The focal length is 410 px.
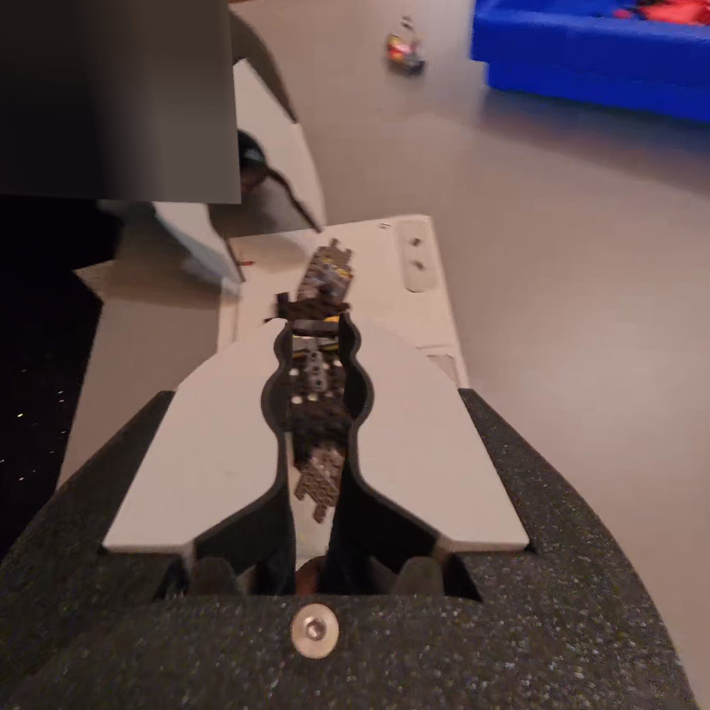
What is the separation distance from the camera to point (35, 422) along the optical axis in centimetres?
20.4

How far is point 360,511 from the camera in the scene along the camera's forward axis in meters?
0.072

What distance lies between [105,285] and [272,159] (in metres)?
0.140

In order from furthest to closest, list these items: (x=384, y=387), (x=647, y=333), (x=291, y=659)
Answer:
(x=647, y=333), (x=384, y=387), (x=291, y=659)

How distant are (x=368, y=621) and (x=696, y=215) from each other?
293 mm

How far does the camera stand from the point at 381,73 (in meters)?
0.339

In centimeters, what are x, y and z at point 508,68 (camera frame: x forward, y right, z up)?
(29.3, 10.6, 20.0)

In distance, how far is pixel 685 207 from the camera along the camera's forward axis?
0.818 ft

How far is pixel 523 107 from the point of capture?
0.996ft

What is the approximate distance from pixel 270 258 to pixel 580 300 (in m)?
0.176

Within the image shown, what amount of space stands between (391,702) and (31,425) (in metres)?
0.238

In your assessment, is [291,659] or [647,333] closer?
[291,659]

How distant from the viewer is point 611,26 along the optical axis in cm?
24.2

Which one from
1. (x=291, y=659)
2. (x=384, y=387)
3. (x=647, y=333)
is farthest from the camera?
(x=647, y=333)

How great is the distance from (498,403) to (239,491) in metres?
0.157

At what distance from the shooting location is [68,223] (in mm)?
267

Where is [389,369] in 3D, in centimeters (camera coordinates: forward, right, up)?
(10.3, 0.8, -0.4)

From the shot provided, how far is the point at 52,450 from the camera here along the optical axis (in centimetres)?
19.9

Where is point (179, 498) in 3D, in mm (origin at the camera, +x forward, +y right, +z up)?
(68, -31, -25)

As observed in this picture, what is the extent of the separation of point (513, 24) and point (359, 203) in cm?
14.3

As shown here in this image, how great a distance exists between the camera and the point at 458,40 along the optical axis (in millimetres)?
353
